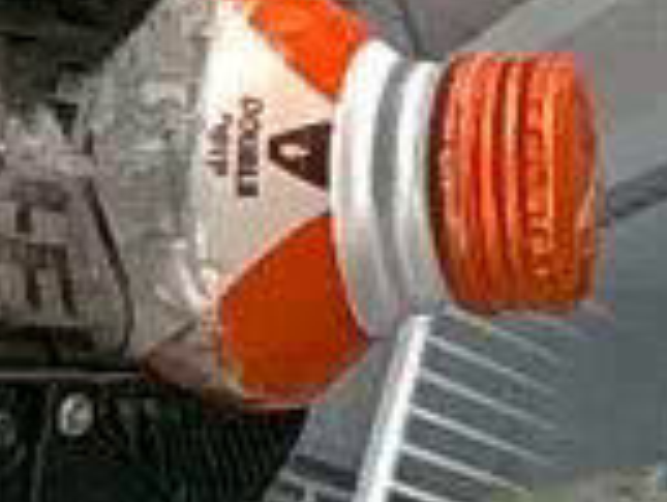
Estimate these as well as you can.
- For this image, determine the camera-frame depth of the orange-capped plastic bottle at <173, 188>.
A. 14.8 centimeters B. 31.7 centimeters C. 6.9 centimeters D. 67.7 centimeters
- A
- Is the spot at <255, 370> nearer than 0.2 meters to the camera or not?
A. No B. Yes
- B
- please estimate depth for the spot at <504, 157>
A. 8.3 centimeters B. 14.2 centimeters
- B
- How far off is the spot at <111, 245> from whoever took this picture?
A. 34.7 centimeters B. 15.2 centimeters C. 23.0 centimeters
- B
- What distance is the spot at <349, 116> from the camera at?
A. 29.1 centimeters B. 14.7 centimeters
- B
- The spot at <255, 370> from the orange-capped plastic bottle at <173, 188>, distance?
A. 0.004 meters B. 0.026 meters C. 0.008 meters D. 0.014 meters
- B
